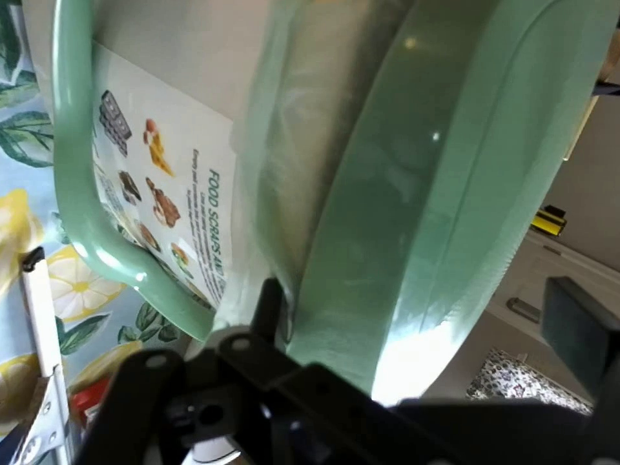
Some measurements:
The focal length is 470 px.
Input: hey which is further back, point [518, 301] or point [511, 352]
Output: point [518, 301]
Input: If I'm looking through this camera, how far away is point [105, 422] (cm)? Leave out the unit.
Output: 9
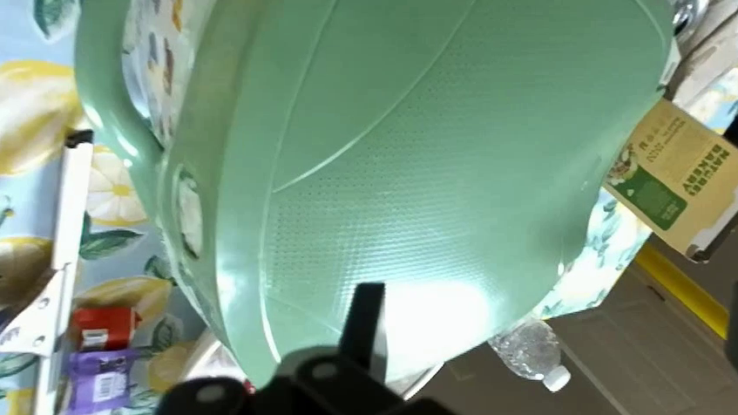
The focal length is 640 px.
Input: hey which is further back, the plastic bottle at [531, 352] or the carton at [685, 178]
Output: carton
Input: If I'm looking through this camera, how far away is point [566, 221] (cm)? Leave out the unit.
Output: 34
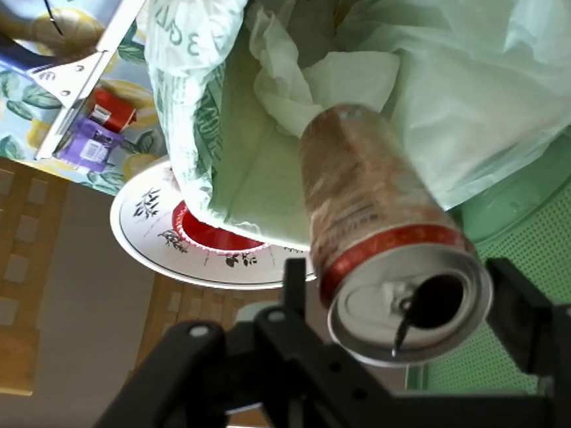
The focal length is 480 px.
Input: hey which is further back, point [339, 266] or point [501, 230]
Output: point [501, 230]
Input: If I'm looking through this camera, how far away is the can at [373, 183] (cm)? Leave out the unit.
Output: 18
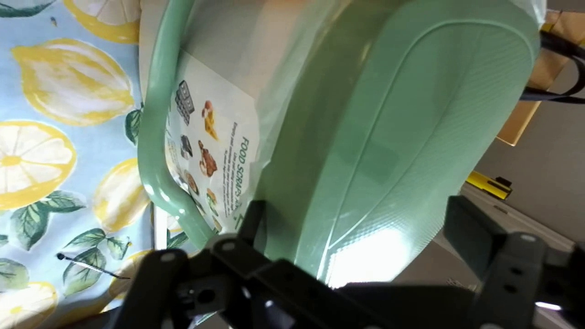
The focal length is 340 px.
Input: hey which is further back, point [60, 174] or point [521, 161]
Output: point [521, 161]
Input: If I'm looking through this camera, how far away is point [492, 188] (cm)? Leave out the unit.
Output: 156
